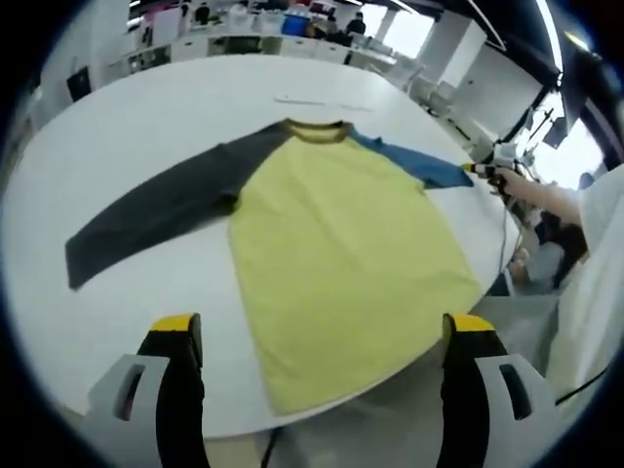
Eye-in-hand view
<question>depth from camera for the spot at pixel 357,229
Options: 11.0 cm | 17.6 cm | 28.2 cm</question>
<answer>28.2 cm</answer>
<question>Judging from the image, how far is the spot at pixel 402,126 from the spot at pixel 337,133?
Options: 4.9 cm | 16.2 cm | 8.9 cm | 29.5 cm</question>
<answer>29.5 cm</answer>
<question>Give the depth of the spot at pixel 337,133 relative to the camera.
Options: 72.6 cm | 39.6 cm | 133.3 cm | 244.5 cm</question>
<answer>39.6 cm</answer>
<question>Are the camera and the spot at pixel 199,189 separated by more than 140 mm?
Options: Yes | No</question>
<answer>Yes</answer>
